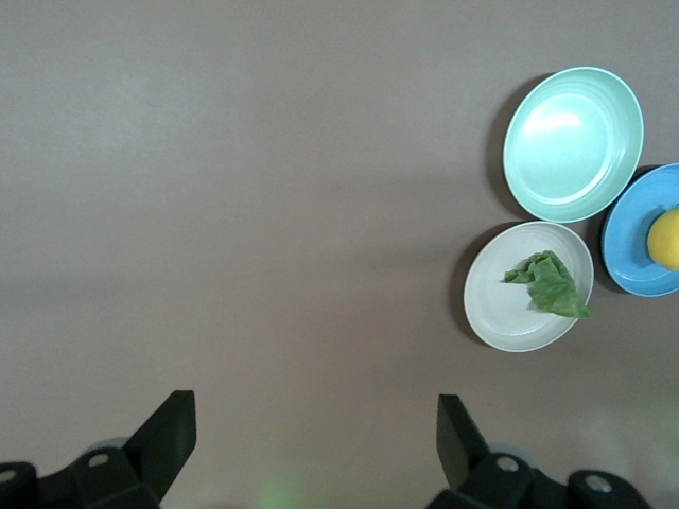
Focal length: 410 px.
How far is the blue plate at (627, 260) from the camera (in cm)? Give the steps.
Physical size ≈ 17.7 cm
Edges: (639, 177), (639, 295)
Size in pixels = 295 − 177 = 118 px
Distance = focal length × physical size ÷ size in pixels = 410 × 17.7 ÷ 118 = 61.5 cm
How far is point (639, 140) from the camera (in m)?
0.546
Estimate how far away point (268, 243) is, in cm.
54.0
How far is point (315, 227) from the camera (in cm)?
54.2
